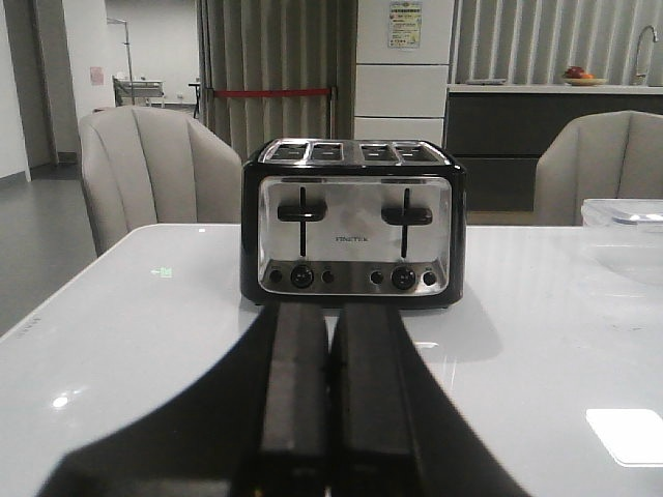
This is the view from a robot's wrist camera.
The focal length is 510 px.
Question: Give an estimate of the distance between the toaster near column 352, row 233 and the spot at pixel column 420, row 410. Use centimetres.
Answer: It's about 48.8 cm.

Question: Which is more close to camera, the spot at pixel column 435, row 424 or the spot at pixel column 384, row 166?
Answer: The spot at pixel column 435, row 424, by the look of it.

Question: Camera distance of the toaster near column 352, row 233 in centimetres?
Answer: About 56.9 cm from the camera.

